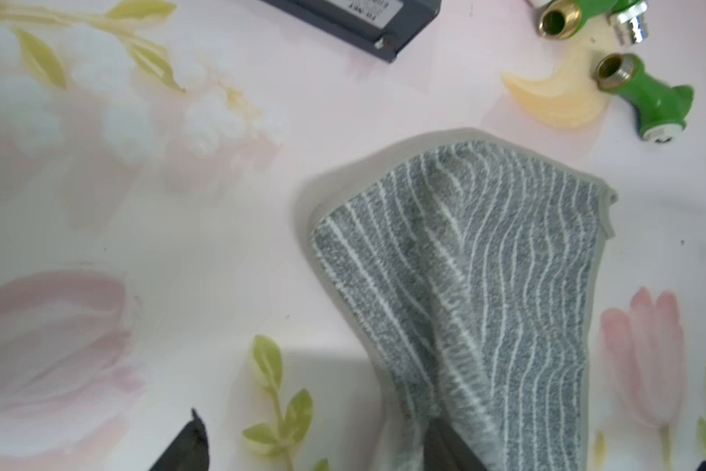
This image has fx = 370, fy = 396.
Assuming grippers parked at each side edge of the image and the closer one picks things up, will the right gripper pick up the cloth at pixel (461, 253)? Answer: yes
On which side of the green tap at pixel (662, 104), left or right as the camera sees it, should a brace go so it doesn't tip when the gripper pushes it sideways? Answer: right
